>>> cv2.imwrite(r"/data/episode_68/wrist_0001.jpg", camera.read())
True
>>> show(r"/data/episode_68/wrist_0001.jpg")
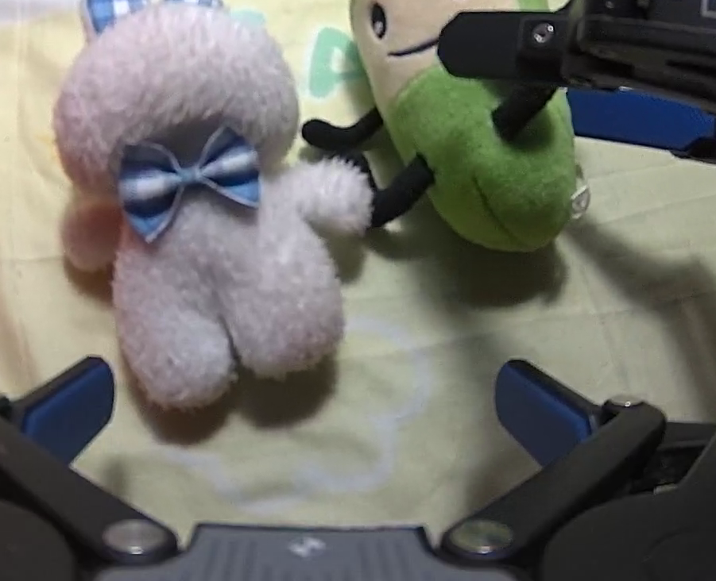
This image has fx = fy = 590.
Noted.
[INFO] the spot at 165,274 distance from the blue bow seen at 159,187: 25mm.
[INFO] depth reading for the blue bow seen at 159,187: 153mm.
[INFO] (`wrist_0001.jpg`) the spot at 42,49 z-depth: 219mm.
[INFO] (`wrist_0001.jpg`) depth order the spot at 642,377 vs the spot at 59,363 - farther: The spot at 642,377.
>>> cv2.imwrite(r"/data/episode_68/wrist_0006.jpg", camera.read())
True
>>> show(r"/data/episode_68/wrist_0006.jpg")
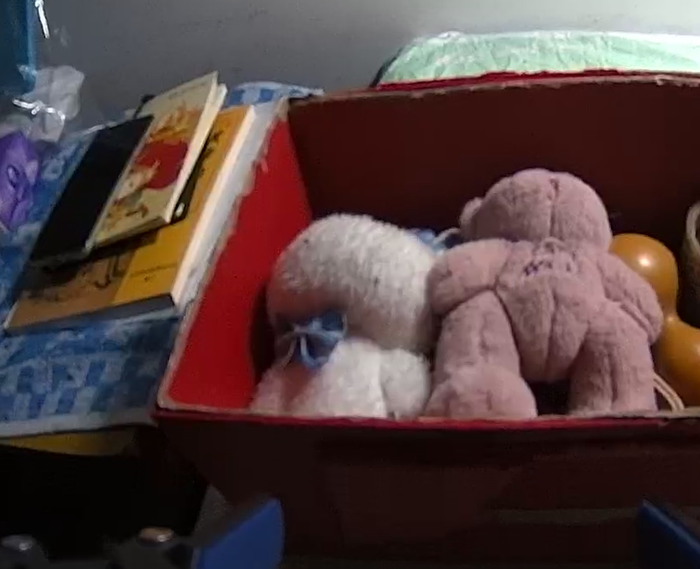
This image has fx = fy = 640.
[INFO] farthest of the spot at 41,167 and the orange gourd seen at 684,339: The spot at 41,167.
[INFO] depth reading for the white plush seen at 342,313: 251mm.
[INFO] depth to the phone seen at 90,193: 516mm.
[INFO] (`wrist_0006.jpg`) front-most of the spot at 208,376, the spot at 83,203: The spot at 208,376.
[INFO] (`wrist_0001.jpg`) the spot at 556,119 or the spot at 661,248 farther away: The spot at 661,248.
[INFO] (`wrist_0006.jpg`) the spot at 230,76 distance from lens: 729mm.
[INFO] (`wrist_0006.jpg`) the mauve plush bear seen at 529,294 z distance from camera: 239mm.
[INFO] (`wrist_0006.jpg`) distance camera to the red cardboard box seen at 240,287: 267mm.
